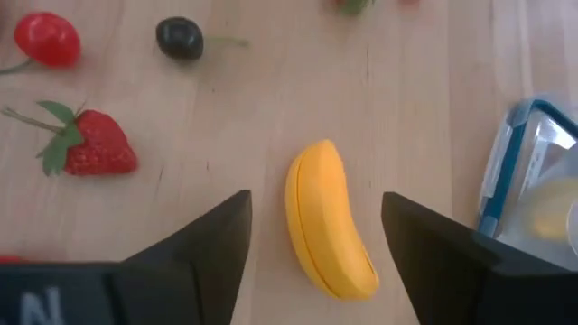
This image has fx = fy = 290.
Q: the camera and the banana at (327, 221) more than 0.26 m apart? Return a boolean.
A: false
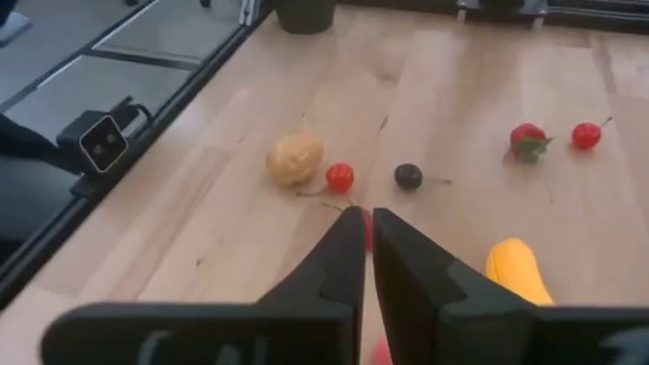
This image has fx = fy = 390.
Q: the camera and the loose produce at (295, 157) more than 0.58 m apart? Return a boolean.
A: false
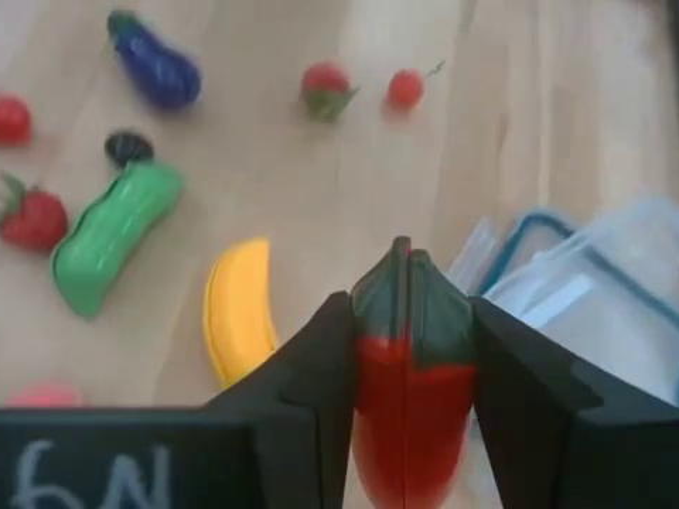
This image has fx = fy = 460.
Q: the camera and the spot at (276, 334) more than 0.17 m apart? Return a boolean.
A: true
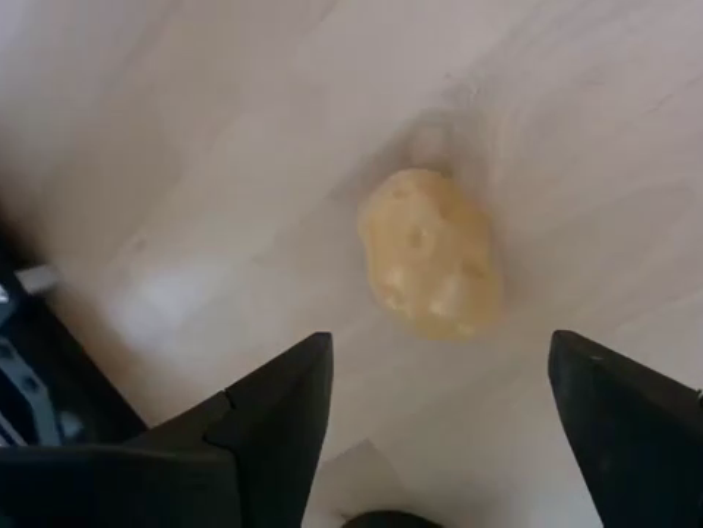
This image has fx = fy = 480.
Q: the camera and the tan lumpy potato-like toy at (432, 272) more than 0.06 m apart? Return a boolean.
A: true
